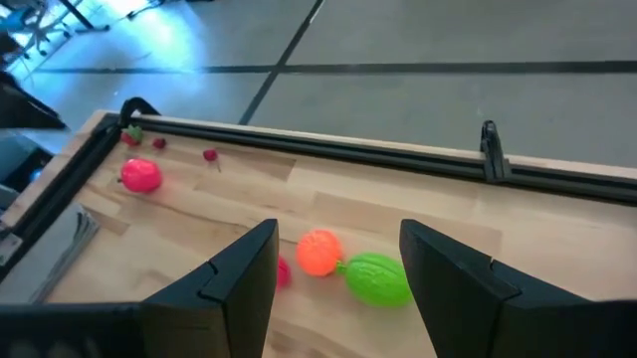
With the gripper as reference, the green fruit seen at (374, 272) sits to the right.
In the wrist view, the vertical jog that puts the tool tip in line with the green fruit seen at (374, 272) is 14.0 centimetres down.
